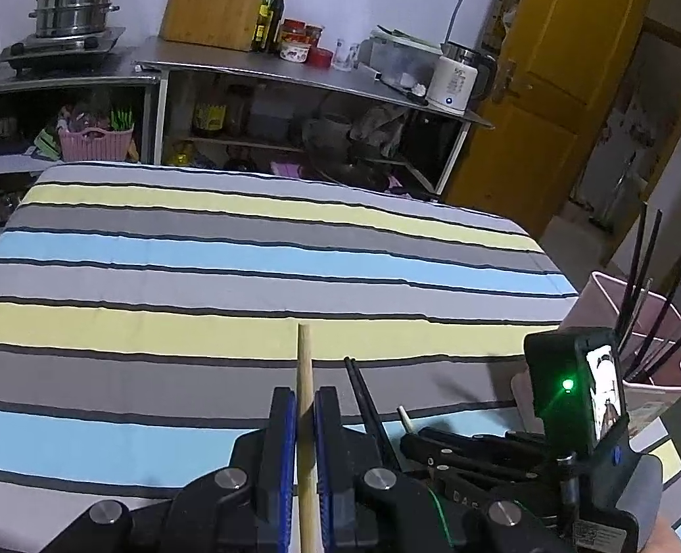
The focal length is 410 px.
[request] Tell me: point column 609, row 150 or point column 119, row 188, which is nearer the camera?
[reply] Point column 119, row 188 is the nearer one.
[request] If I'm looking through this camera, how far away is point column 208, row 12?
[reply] 112 cm.
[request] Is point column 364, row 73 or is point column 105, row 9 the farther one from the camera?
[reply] point column 364, row 73
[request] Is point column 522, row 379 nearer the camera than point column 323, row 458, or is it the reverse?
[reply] Point column 323, row 458 is nearer the lens.
